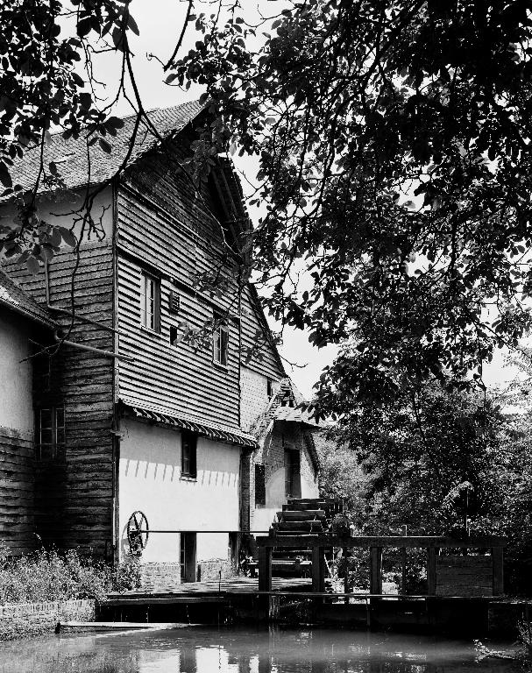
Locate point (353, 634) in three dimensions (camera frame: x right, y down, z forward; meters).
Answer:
(1.72, 5.85, 17.66)

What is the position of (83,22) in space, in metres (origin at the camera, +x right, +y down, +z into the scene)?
(-1.16, -2.00, 5.73)

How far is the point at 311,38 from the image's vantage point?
943cm

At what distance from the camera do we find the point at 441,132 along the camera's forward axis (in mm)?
7848

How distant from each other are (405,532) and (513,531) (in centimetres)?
298

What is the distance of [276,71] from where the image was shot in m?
9.30

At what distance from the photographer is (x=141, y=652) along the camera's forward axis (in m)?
14.8

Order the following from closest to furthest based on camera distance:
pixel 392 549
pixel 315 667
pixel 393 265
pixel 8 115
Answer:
pixel 8 115, pixel 393 265, pixel 315 667, pixel 392 549

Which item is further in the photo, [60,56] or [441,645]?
[441,645]

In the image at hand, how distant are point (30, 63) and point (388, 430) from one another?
1597 centimetres

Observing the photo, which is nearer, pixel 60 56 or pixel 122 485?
pixel 60 56

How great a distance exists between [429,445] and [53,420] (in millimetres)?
8279

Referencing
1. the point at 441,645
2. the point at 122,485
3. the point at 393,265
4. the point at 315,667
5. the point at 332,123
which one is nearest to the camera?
the point at 332,123

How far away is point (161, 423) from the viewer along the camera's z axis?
21.2 metres

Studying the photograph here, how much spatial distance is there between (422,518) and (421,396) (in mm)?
3894

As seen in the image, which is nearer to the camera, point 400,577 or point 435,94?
point 435,94

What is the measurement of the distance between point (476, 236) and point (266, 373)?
19794 mm

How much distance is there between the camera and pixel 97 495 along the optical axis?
19.4 metres

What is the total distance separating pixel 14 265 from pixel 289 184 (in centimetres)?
1251

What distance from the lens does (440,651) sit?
15289mm

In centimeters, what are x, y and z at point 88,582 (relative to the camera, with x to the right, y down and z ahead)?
(-351, 487, 1784)

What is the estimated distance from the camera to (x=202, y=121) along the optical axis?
2319cm

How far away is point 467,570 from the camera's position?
691 inches
